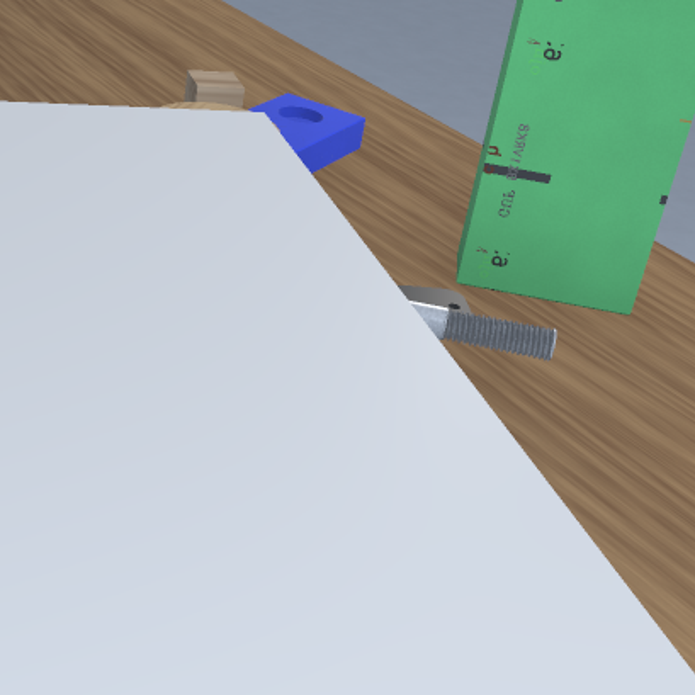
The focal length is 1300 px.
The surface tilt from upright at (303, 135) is 89 degrees.
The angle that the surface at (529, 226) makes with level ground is 90 degrees.
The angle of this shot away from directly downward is 62 degrees.
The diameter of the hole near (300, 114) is 2 cm.
